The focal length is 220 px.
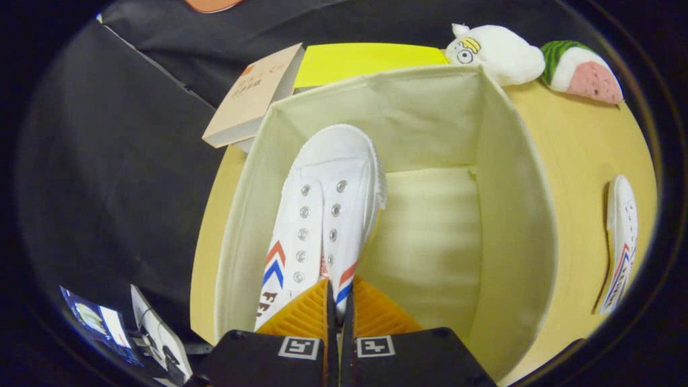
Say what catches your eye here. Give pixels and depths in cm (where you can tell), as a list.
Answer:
- tan book (250,97): 30.6 cm
- white plush toy (499,53)
- watermelon-slice plush (583,71)
- white canvas shoe (327,211): 14.5 cm
- table (576,144)
- yellow sheet (361,60): 28.7 cm

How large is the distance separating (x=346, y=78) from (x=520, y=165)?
0.864 ft

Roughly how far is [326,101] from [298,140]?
0.197ft

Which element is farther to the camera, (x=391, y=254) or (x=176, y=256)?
(x=176, y=256)

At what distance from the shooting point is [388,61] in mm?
284

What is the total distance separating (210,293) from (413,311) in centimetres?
37.1

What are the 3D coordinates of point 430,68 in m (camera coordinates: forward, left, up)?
(0.130, -0.067, 0.110)

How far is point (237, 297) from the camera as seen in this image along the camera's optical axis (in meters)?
0.13

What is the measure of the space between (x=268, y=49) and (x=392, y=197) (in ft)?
1.88

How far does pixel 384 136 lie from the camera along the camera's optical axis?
217mm

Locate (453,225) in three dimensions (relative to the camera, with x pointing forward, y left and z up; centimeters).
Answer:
(23.0, -12.8, -4.3)

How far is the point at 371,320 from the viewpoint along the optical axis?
0.281 ft

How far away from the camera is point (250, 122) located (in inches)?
10.96

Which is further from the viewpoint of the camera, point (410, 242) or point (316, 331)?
point (410, 242)

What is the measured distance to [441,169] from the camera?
26.1cm

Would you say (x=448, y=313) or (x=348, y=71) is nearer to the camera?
(x=448, y=313)

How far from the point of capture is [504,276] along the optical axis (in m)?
0.12

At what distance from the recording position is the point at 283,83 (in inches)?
11.56
